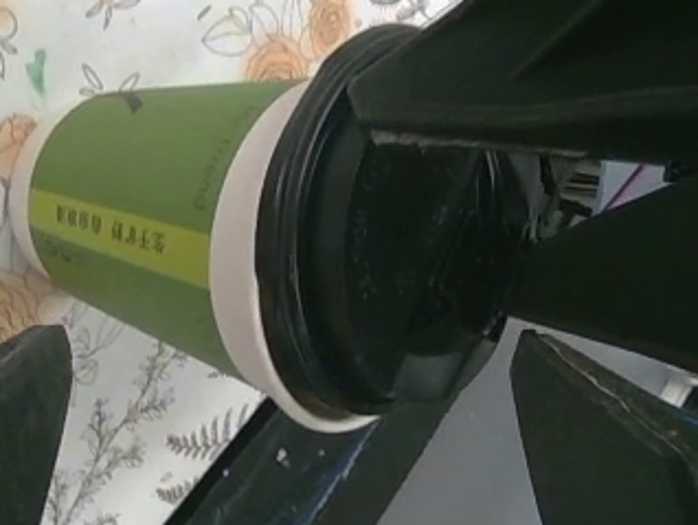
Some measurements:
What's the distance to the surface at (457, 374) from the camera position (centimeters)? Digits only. 20.8
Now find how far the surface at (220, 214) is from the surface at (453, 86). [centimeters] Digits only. 5.5
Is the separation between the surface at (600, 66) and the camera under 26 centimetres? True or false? True.
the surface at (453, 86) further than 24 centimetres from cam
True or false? False.
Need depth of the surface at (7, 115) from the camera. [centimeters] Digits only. 24.1
